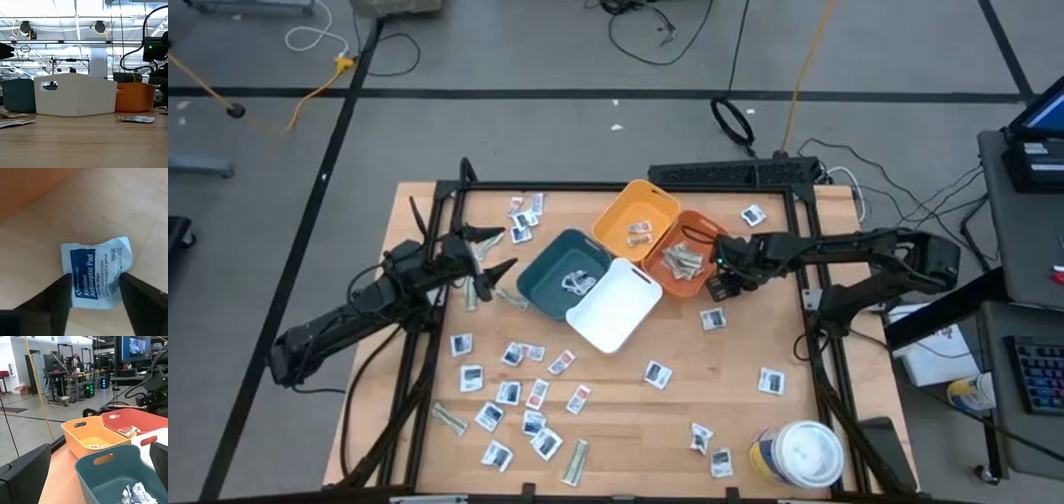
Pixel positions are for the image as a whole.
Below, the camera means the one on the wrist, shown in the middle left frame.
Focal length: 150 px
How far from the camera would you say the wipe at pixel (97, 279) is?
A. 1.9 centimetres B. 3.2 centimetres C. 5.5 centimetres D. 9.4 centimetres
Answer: D
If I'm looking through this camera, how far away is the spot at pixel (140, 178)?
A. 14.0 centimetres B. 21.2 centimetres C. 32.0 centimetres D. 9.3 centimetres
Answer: D
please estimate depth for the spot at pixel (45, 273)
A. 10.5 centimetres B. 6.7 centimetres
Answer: A
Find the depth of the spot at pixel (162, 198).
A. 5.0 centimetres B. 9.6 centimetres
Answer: B
